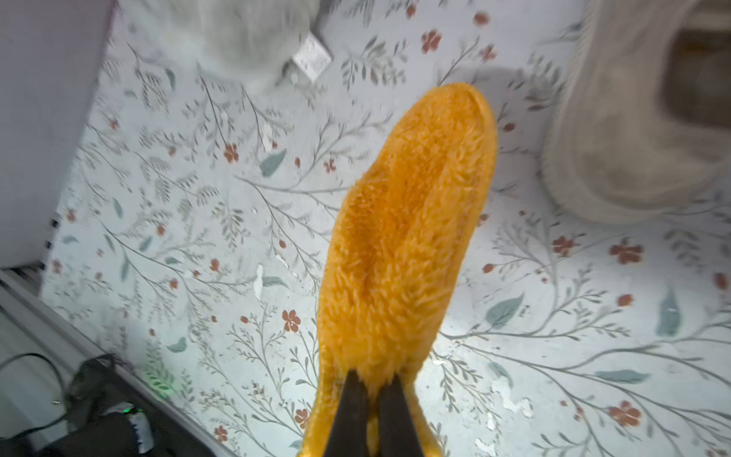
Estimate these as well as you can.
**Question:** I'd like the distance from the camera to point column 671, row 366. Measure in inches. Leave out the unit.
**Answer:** 6.8

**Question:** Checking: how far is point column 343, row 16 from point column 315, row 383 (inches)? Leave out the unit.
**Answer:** 11.9

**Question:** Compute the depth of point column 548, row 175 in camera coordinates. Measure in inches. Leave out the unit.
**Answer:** 7.3

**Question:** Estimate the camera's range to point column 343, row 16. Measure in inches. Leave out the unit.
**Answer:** 9.9

